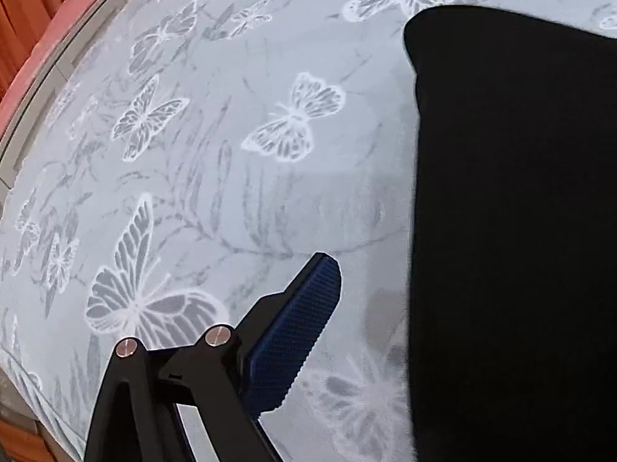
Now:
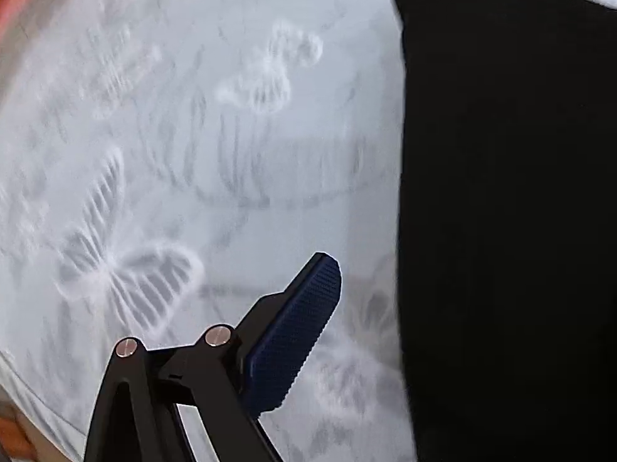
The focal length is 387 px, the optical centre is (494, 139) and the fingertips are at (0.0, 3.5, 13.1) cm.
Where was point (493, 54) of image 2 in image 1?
[510, 101]
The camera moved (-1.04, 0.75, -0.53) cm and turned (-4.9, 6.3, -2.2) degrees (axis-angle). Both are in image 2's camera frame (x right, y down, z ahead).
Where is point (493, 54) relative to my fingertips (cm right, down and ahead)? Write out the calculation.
In image 1: (510, 101)
Lens distortion: small
Corrected for the turn = (510, 101) rotated by (4.9, -6.3, 2.2) degrees = (469, 67)
Disparity in x = 469 - 493 = -24 px
Pixels from centre = 469 - 494 = -25 px
Depth = (focal length · move right - pixels from centre · move ahead) / disparity = (387 · (-1.04) - (-25) · (-0.53)) / (-24) = (-402.48 - 13.25) / (-24) = -415.73 / (-24) = 17.3 cm
Right of the camera = (x - centre x) · depth / focal length = (493 - 494) · 17.3 / 387 = 0.0 cm
Down from the camera = (y - centre y) · depth / focal length = (54 - 139) · 17.3 / 387 = -3.8 cm
From the fingertips = (right, down, depth) - fingertips = (0.0, -3.8, 17.3) - (0.0, 3.5, 13.1) = (0.0, -7.3, 4.2) cm
Between the fingers? no
